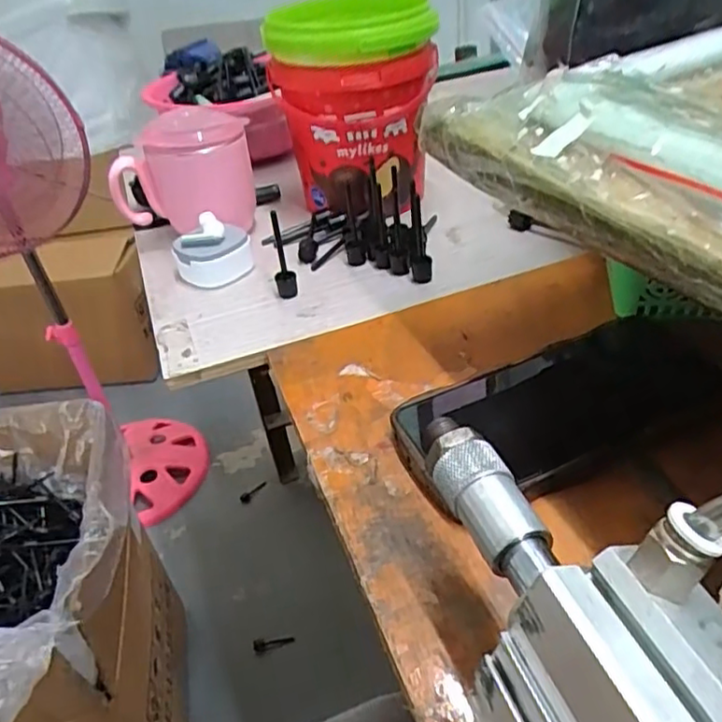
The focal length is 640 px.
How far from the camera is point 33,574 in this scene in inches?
29.40

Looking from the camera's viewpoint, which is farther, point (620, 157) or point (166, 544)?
point (166, 544)

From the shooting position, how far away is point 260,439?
1382 mm

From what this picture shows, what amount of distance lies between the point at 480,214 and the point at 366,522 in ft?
1.04

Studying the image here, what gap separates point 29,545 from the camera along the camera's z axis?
771 millimetres

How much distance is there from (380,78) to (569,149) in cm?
24.7

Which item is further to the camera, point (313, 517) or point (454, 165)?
point (313, 517)

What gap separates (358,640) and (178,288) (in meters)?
0.74

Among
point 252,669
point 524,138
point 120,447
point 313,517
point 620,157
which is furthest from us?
point 313,517

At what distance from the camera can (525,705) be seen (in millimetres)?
161

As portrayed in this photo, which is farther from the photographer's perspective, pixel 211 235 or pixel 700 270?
pixel 211 235

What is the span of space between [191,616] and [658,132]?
107.3cm

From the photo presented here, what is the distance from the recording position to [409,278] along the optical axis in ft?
1.51

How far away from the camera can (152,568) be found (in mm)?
920

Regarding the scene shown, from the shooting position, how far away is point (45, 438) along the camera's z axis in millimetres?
811

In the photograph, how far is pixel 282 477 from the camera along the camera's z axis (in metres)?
1.26

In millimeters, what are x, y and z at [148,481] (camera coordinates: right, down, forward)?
(-422, 239, 1276)

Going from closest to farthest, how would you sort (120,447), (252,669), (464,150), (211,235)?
(464,150)
(211,235)
(120,447)
(252,669)

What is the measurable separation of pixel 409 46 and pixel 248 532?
0.96m

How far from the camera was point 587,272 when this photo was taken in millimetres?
431

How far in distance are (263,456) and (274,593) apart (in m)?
0.36

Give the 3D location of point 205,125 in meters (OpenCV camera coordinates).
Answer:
(-0.117, -0.178, 0.484)

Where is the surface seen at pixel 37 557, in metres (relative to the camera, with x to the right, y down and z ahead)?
(-0.383, 0.232, 0.765)
